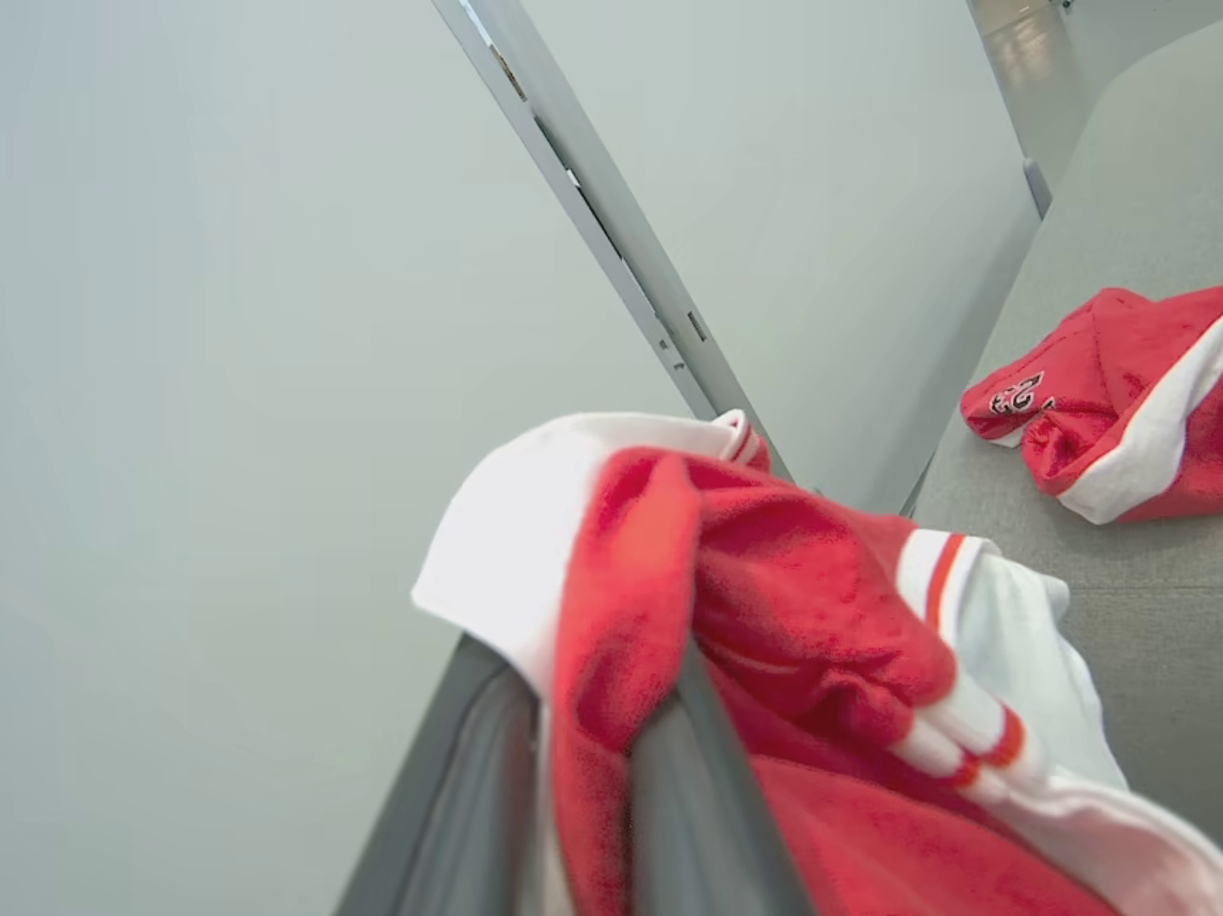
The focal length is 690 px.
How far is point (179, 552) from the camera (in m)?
0.441
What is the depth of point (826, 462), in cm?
87.1
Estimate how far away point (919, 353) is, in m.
1.008
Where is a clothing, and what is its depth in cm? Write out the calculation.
Pixel: (1159, 404)
Opposite edges: (1168, 299), (1180, 516)
Size in the image = sqrt((1180 - 1168)^2 + (516 - 299)^2) = 217 px
Real size ≈ 12.4 cm
Distance = focal length * real size / size in the image = 690 * 12.4 / 217 = 39.4 cm
